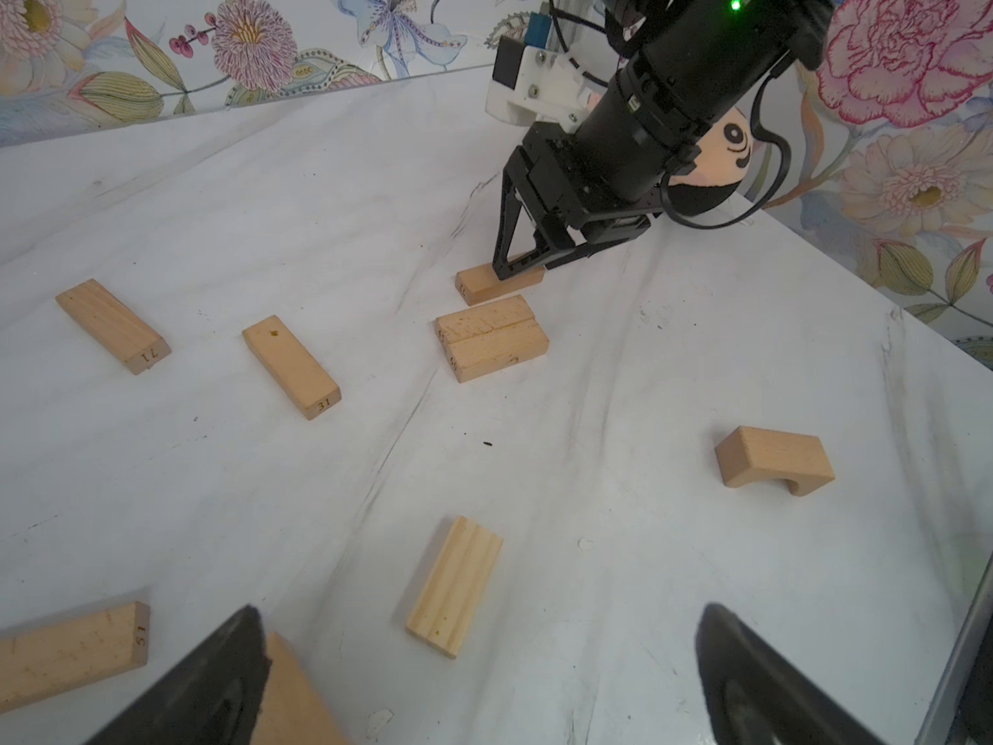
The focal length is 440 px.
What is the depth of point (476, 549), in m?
0.241
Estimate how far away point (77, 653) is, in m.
0.190
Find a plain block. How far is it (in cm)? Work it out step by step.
Location: (7, 674)
Endpoints: (16, 636), (36, 700)
Span in the image = sqrt((36 - 16)^2 + (700 - 636)^2) = 67 px
Real span: about 2.7 cm
Depth = focal length * real span / span in the image = 440 * 2.7 / 67 = 17.7 cm
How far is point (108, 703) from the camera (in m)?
0.194
